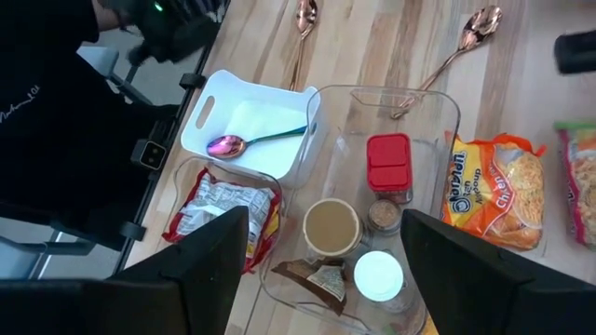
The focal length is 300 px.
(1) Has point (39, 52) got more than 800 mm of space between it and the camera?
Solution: No.
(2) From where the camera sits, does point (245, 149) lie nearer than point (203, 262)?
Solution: No.
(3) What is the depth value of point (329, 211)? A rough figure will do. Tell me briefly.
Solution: Close to 314 mm.
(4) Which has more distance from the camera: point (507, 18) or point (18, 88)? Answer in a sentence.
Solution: Point (18, 88) is further away.
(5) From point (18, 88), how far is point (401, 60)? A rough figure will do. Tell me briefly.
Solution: About 650 mm apart.
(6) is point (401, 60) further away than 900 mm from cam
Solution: No.
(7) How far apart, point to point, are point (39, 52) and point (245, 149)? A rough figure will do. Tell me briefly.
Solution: About 416 mm.
